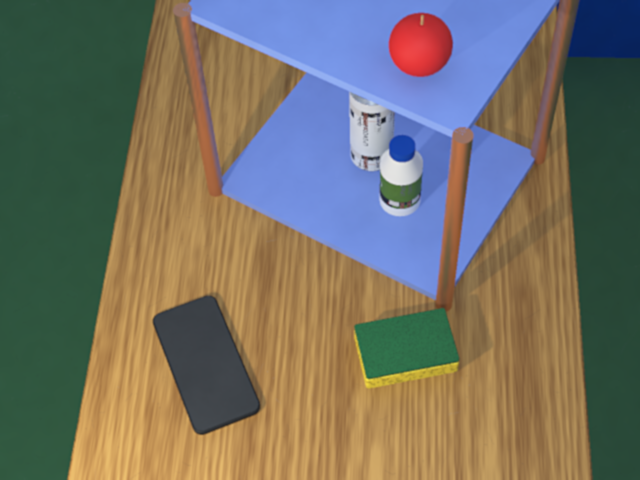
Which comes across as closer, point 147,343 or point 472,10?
point 472,10

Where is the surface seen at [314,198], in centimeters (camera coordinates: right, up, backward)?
(-0.7, 5.0, -140.2)

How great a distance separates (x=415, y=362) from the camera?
125.5 centimetres

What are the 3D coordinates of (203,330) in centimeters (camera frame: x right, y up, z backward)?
(-13.2, -10.2, -131.0)

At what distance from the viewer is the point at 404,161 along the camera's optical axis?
130.9cm

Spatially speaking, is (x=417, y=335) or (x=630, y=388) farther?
(x=630, y=388)

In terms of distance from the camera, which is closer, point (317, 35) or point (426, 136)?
point (317, 35)

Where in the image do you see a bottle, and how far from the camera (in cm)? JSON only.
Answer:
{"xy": [401, 177], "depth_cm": 132.0}

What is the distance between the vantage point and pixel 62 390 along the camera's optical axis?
2309mm

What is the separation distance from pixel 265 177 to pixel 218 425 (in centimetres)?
33.0

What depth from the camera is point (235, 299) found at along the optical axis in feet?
4.396

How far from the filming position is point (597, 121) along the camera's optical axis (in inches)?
103.75

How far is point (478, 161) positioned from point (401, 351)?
0.291 meters

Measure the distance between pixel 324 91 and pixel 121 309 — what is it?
0.392 meters

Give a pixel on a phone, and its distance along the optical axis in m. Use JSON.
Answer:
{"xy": [206, 365], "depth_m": 1.285}

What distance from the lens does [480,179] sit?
140.9 cm

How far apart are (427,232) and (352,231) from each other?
8.9 centimetres

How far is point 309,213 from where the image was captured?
4.560ft

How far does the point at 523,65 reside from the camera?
152.0 centimetres
